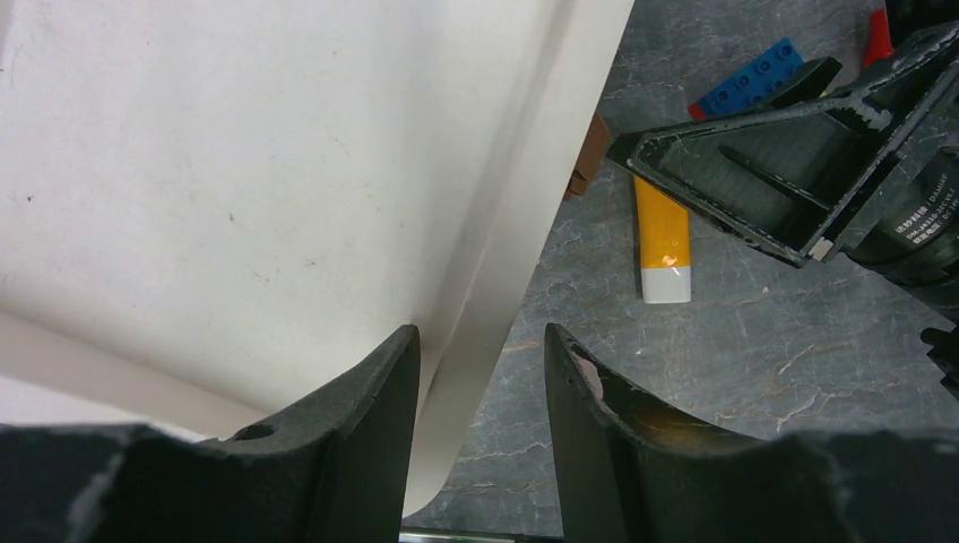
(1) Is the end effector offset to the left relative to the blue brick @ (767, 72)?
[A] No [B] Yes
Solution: B
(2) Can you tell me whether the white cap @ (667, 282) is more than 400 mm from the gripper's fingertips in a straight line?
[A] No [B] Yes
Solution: A
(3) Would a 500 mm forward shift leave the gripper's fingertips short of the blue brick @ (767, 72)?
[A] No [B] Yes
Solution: A
